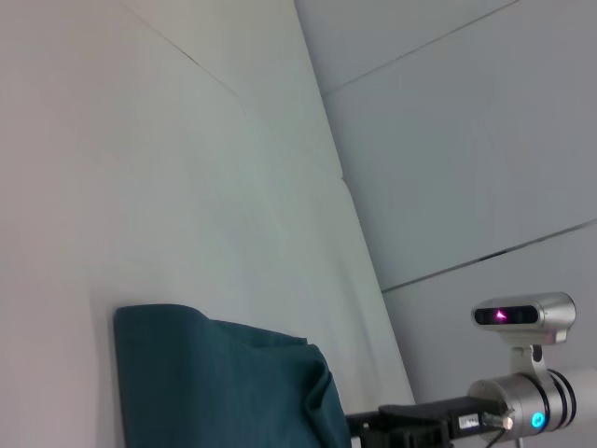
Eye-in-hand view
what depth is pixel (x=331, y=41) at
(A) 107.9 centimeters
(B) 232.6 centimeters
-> (A)
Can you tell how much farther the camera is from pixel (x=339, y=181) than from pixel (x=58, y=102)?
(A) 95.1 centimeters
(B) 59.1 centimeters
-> (B)
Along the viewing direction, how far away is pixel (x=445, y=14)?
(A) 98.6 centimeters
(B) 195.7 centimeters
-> (A)
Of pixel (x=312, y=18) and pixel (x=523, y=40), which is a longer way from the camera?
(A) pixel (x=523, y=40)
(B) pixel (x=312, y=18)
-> (B)
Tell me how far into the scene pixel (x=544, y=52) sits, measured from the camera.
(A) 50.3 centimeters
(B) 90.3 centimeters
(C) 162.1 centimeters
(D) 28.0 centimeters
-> (B)
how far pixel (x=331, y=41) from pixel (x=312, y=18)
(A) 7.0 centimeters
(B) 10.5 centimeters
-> (A)
